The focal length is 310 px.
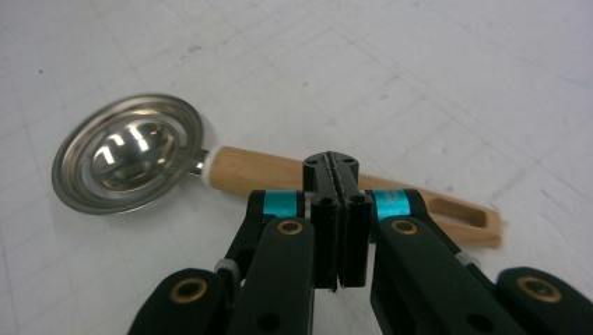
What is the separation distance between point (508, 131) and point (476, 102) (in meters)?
0.02

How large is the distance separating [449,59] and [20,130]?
256mm

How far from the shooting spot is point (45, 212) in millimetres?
152

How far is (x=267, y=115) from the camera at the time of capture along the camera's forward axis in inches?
6.51

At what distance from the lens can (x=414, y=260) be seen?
5.7 cm

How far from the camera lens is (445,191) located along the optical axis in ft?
0.44

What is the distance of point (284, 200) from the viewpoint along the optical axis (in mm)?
79

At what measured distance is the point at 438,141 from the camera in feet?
0.48

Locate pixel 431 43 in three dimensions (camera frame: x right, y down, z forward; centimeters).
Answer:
(8.0, -7.3, 17.8)

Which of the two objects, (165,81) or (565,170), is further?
(165,81)

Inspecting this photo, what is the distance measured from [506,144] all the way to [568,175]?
2.6 centimetres

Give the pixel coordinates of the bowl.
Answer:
(129, 161)

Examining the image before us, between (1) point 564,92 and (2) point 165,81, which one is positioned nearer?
(1) point 564,92

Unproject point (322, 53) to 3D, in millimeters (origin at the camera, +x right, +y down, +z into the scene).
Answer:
(16, -69, 184)

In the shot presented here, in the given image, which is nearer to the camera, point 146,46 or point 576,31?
point 576,31

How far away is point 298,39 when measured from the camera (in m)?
0.19

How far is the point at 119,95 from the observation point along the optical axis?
0.19 meters

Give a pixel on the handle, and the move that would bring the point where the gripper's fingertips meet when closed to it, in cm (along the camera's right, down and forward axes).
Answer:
[259, 170], offset (-2.4, -0.5, 1.4)

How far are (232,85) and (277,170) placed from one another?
85 millimetres
